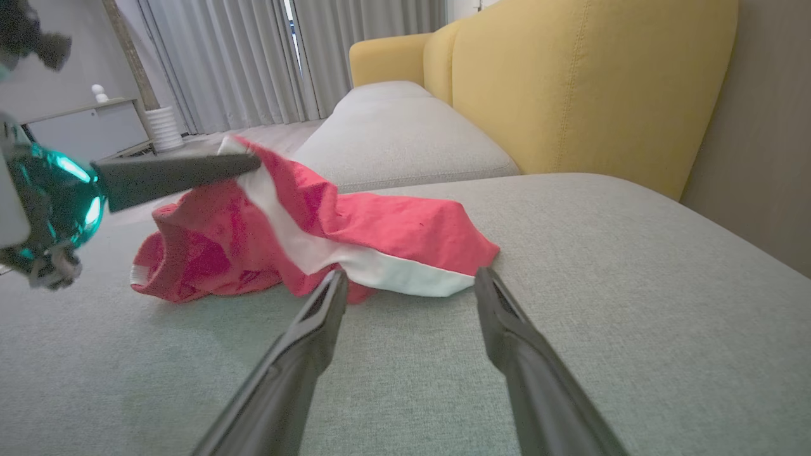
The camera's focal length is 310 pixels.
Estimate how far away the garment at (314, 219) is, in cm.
23.2
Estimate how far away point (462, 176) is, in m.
0.635
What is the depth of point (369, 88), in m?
2.116
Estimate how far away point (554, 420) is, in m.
0.060
